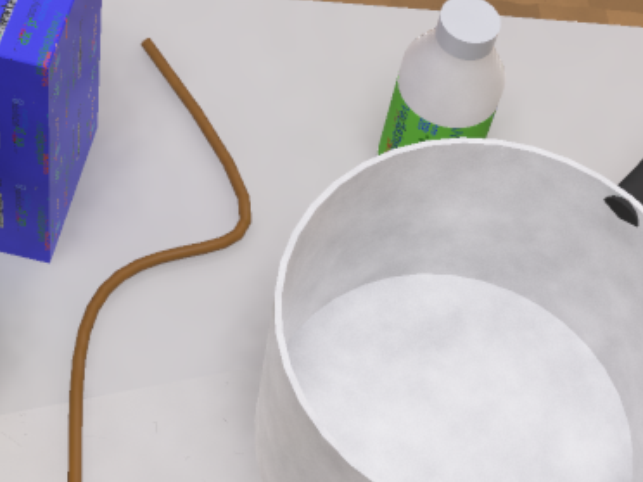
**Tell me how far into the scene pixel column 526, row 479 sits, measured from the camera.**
~0.788m

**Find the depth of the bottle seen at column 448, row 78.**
~0.794m

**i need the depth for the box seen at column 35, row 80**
~0.707m

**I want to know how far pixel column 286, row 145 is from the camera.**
~0.888m

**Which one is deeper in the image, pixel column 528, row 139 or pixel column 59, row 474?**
Pixel column 528, row 139

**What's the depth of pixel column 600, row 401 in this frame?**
~0.818m

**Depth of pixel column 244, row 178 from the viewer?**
~0.872m

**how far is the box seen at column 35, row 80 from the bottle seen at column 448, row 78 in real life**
~0.204m

